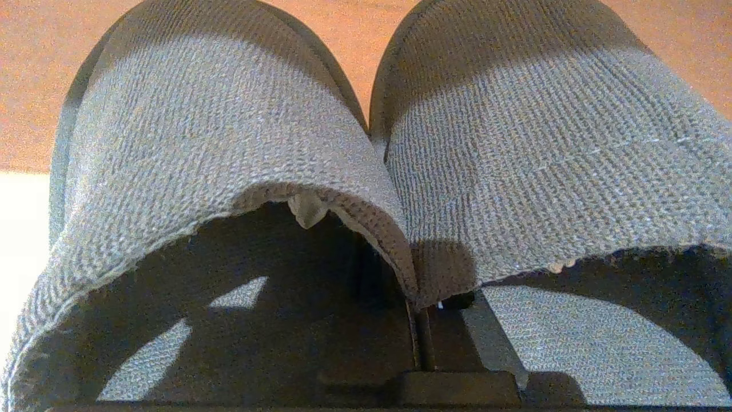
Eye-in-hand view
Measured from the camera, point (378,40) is 271 millimeters away.
